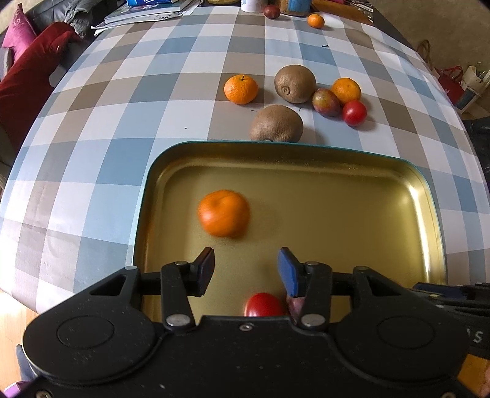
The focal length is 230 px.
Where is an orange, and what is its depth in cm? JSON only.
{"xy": [223, 213], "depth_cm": 18.5}
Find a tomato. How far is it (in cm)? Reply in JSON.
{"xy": [354, 113], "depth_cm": 25.5}
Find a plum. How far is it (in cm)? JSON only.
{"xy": [326, 102], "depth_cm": 25.4}
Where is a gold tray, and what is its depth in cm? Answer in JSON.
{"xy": [425, 196], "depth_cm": 21.5}
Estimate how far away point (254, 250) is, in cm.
21.0
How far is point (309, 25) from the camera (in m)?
0.400
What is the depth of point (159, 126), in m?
0.262
